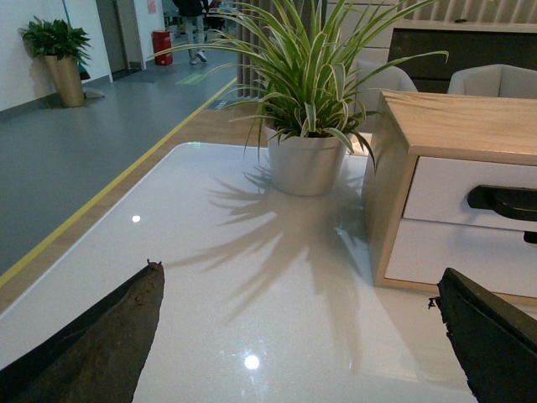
* **lateral correction for the black bar handle located at (515, 203):** right: 0.25 m
* **fingers to the black bar handle located at (515, 203) forward along the gripper's pointing direction:** 0.22 m
